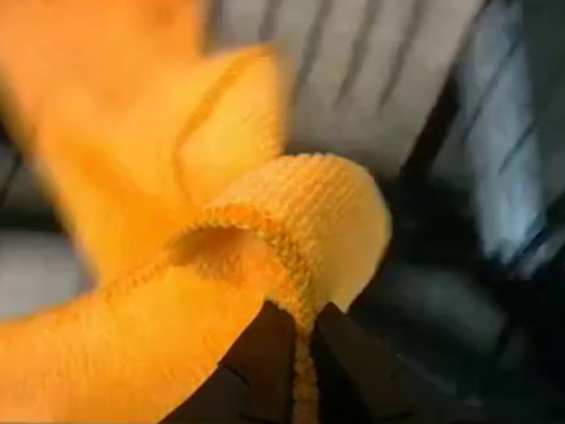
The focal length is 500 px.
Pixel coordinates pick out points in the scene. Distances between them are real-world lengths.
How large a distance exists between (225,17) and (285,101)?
59 millimetres

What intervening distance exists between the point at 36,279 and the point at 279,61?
0.188 meters

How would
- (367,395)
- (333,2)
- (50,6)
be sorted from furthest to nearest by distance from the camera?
1. (333,2)
2. (50,6)
3. (367,395)

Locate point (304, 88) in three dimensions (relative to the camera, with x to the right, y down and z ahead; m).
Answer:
(0.012, -0.072, 0.299)

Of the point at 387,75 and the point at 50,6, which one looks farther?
the point at 387,75

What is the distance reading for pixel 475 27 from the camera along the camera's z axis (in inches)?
12.18

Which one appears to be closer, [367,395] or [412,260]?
[367,395]

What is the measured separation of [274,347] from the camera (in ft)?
0.261

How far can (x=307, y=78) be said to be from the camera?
29.7 cm

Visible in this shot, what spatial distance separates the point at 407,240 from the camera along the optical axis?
1.059 feet

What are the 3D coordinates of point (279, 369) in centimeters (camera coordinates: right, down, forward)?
(0.0, 2.3, 7.2)

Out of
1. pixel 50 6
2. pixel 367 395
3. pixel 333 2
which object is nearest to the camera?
pixel 367 395

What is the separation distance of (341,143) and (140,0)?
0.149 metres

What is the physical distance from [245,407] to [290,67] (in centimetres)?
25.2

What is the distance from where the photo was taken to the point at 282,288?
0.104m

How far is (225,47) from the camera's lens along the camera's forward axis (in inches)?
10.59

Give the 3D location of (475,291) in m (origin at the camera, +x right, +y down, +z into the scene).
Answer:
(0.114, 0.047, 0.300)

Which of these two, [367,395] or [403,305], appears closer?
[367,395]

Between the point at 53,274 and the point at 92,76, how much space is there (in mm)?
122

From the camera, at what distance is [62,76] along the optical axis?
9.04 inches

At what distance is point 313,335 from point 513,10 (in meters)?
0.296

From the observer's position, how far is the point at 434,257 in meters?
0.309

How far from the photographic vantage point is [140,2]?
0.232 meters
